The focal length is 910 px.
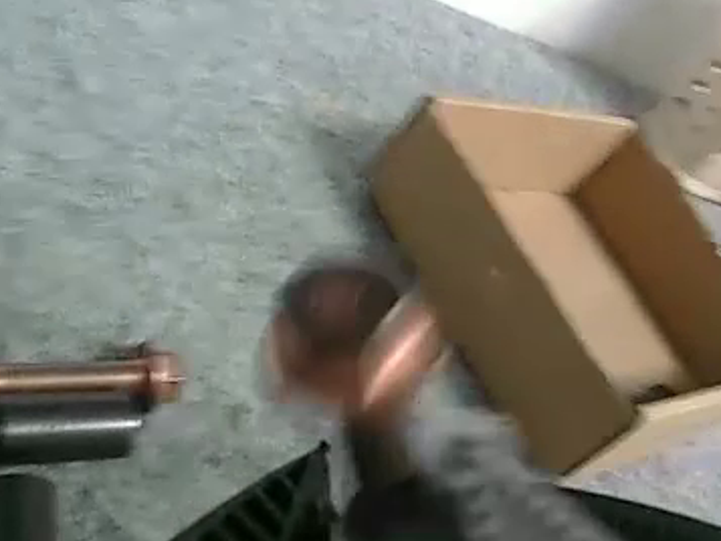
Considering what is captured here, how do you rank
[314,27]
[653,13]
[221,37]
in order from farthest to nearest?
[653,13]
[314,27]
[221,37]

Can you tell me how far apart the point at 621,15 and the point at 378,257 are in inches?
13.87

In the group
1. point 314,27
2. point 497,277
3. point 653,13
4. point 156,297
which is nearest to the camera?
point 156,297

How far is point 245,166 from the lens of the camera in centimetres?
35.4

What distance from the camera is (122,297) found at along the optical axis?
27.7 cm

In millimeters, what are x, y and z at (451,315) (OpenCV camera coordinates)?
(35, 17, 344)

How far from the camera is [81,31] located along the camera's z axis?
35.3 cm

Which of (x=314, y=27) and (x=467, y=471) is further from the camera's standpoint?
(x=314, y=27)

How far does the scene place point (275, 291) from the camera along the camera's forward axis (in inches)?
12.48

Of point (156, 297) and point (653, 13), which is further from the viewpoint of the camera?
point (653, 13)

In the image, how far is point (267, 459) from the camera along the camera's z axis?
265 mm

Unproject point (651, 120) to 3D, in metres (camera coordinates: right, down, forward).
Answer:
(0.198, -0.102, 0.626)

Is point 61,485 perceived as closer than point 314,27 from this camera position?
Yes

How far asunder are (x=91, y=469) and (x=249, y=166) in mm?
154

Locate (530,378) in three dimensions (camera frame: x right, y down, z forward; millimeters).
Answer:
(61, 39, 322)

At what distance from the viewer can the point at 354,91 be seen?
17.25 inches

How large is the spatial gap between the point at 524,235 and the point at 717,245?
0.091 meters

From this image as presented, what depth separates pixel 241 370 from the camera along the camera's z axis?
0.283 m

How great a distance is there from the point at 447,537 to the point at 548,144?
334 mm

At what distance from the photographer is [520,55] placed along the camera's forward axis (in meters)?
0.582

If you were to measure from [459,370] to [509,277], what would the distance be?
0.042m

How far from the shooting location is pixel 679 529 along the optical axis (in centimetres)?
13.4

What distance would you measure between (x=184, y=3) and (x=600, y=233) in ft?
0.746
